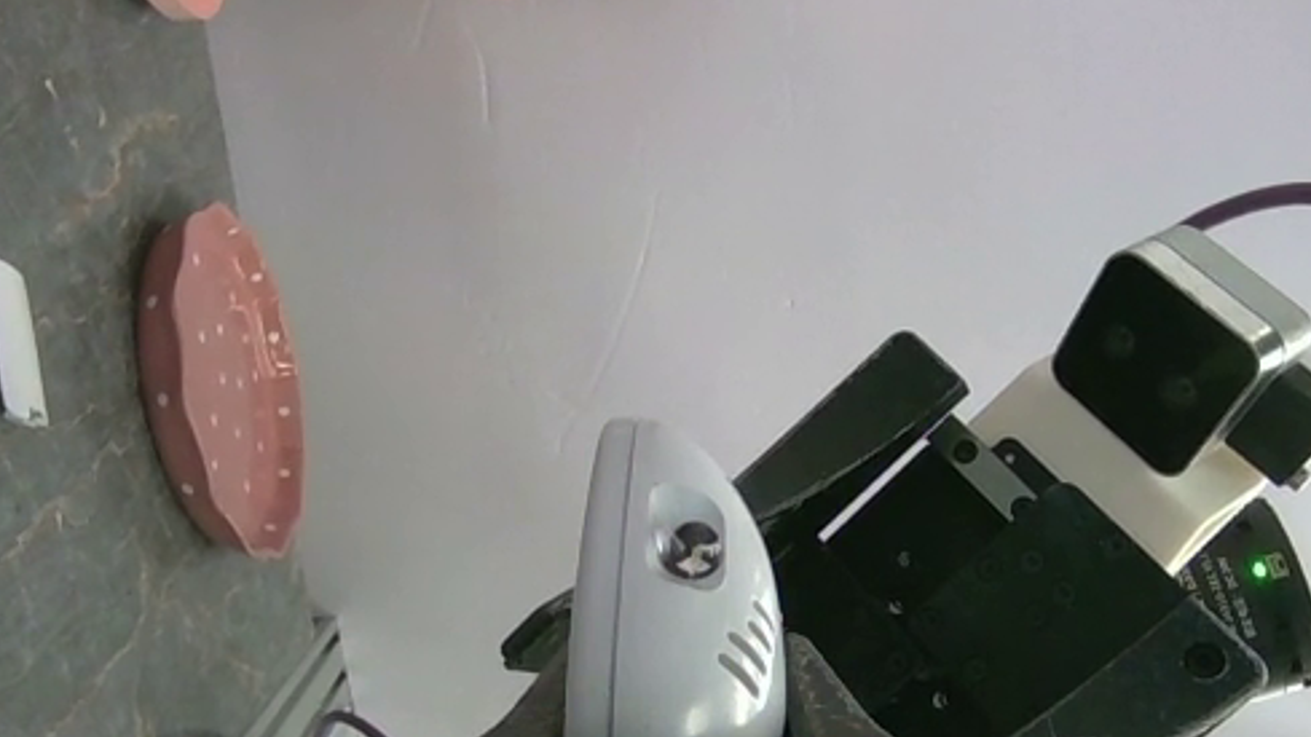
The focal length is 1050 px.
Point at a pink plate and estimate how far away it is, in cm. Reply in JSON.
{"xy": [218, 376], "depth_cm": 57.5}
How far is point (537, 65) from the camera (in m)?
0.71
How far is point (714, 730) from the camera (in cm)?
9.7
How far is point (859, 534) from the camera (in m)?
0.27
